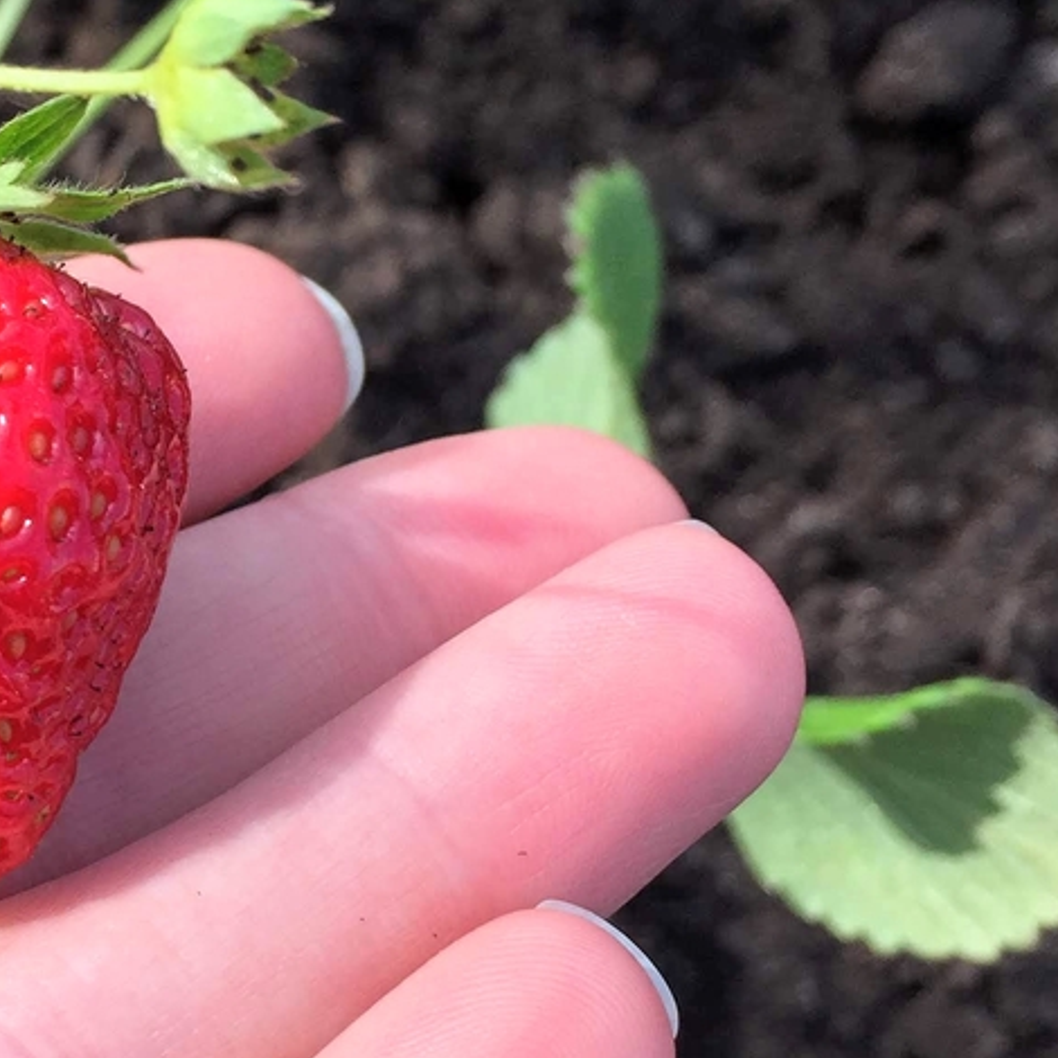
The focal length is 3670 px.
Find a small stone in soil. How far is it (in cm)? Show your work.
Position in the image: (939, 64)
Endpoints: (861, 115), (1014, 14)
Span in pixels = √((1014 - 861)² + (115 - 14)²) = 183 px
Real span ≈ 1.4 cm
Distance from the camera = focal length · real span / span in pixels = 3670 · 1.4 / 183 = 28.1 cm
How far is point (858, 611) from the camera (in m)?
0.256
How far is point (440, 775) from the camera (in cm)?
20.0
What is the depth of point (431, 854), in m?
0.199
